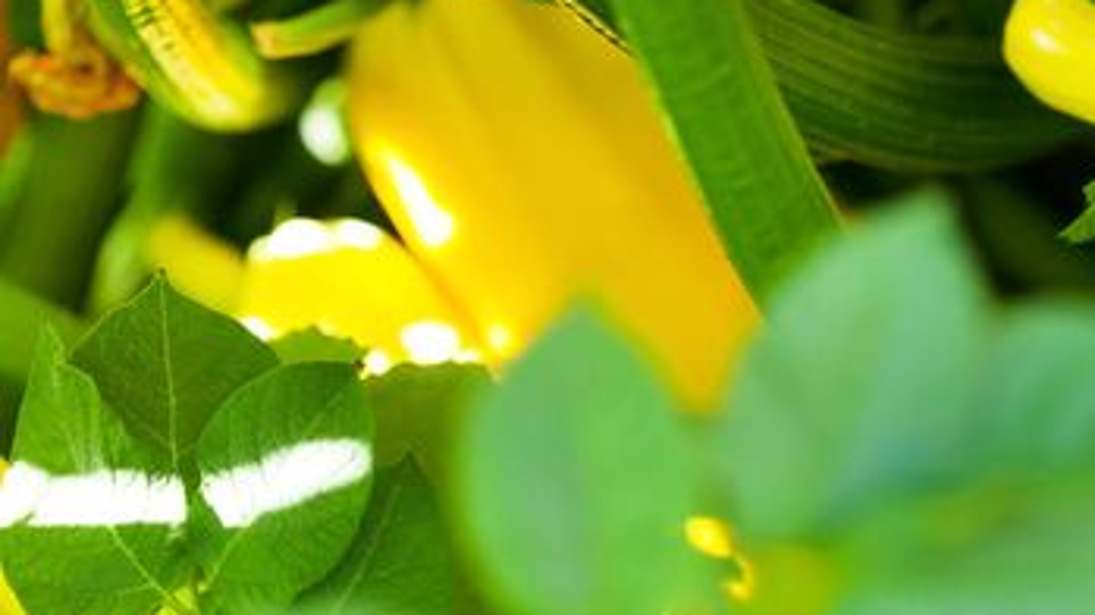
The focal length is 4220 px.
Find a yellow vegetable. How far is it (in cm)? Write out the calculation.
Pixel: (541, 180)
Edge pixels: (374, 20), (729, 362)
Size in pixels = √((729 - 374)² + (362 - 20)²) = 493 px
Actual size ≈ 13.3 cm
Depth = focal length × actual size / size in pixels = 4220 × 13.3 / 493 = 113.8 cm
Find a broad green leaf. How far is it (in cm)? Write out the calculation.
Pixel: (858, 378)
Edge pixels: (763, 534), (952, 218)
Size in pixels = √((952 - 763)² + (534 - 218)²) = 368 px
Actual size ≈ 5.9 cm
Depth = focal length × actual size / size in pixels = 4220 × 5.9 / 368 = 67.7 cm
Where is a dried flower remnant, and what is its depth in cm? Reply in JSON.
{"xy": [67, 45], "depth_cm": 116.1}
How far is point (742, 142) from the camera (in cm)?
90.5
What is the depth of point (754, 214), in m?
0.924
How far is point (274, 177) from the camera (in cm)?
123.1
